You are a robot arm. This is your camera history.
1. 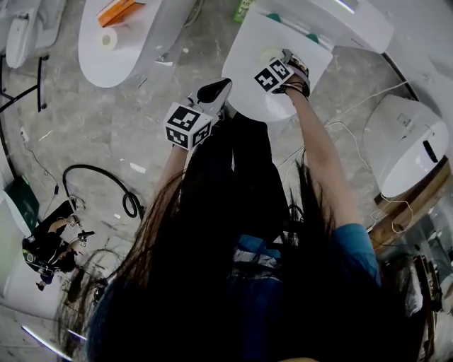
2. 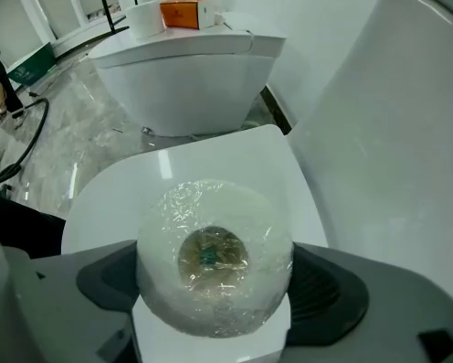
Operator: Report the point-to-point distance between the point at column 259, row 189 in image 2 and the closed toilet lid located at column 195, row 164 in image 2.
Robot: About 4.0in.
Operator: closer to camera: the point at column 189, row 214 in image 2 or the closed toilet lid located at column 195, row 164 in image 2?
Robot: The point at column 189, row 214 in image 2.
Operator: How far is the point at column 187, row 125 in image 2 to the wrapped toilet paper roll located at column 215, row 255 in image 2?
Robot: About 25.4in.
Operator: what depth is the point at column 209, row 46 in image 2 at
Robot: About 11.2in.
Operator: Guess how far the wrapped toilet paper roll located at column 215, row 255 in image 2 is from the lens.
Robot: About 2.8in.
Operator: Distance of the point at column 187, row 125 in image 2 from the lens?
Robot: About 24.0in.
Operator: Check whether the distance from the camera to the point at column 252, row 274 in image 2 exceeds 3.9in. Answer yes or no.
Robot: No.
